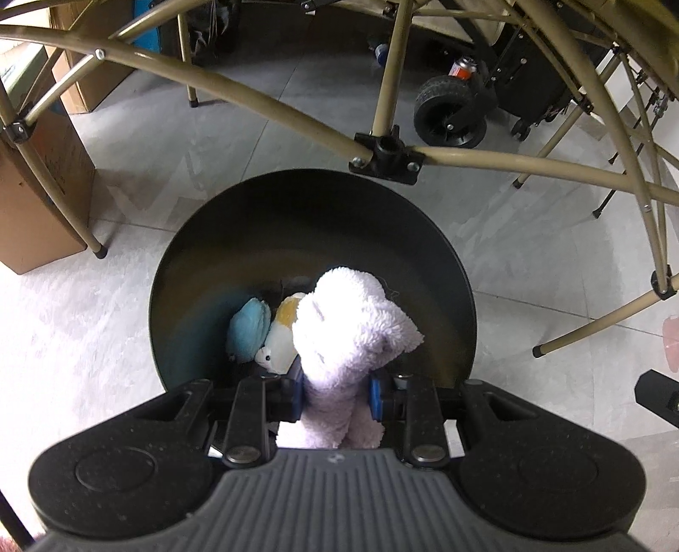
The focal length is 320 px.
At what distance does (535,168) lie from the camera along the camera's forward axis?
0.180 metres

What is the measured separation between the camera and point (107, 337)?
401mm

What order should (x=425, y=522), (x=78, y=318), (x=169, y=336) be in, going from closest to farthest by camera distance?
(x=425, y=522) < (x=169, y=336) < (x=78, y=318)

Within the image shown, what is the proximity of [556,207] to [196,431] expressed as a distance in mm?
920

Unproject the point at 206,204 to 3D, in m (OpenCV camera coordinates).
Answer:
(-0.092, -0.055, 0.203)

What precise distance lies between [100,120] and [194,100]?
28.6 cm

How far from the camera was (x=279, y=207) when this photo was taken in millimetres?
255

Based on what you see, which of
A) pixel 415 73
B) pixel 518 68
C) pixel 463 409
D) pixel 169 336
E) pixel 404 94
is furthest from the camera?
pixel 415 73

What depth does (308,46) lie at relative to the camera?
80.7 cm

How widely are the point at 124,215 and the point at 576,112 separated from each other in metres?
0.911

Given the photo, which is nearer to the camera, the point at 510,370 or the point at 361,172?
the point at 361,172

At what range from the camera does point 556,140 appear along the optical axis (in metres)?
0.518

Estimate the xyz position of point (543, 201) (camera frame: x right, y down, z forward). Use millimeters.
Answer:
(543, -214, 689)

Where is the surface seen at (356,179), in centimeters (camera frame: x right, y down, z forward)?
(1.4, -8.0, 23.5)

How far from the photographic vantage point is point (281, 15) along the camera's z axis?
907 mm

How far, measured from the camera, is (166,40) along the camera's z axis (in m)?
0.572

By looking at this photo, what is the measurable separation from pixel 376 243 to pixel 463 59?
2.212ft

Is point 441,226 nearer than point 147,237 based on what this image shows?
No

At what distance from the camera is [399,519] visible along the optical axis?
0.136 feet

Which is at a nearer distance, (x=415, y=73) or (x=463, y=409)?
(x=463, y=409)

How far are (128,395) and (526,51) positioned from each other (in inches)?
35.81

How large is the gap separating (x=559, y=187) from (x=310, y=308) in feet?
3.089

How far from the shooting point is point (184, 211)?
1.667 ft
